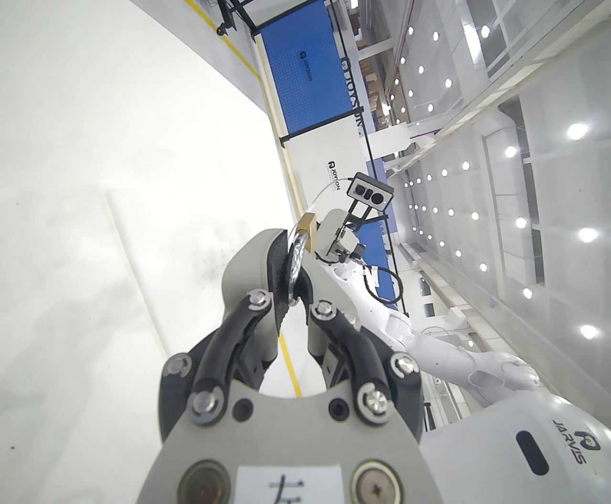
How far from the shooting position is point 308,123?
10.246 feet

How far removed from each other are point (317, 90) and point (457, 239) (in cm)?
554.4

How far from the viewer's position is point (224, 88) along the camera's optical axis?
48.9 cm

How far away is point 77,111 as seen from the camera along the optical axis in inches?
7.86

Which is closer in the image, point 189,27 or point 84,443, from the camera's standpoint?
point 84,443

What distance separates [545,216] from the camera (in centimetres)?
354.8

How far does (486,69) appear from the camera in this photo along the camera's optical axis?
12.324 feet

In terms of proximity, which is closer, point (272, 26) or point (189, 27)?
point (189, 27)

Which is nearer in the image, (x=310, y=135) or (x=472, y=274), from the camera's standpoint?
(x=310, y=135)

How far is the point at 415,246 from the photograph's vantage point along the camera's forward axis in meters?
7.17

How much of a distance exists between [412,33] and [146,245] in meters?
7.94

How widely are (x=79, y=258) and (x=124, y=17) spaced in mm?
316

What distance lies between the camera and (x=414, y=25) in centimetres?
506.8

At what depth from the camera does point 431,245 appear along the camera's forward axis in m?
7.02

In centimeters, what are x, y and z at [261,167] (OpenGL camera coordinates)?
(-9.5, 23.2, -62.2)

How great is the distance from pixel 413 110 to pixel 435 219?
10.337 feet

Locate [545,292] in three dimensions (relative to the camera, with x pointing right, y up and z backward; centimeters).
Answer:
(458.3, -74.4, -387.4)

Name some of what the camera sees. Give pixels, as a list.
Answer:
- flat brass-coloured lock [311, 231]
